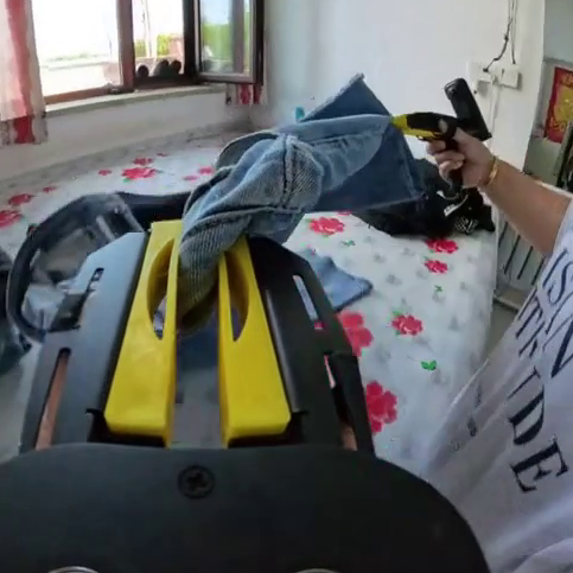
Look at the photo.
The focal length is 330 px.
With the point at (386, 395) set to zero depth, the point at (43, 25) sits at 0.48 m.
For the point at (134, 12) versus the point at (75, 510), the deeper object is the point at (134, 12).
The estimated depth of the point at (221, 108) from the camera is 2.21 m.
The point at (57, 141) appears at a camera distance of 1.34 m.
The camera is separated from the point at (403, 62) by 1.71 m.
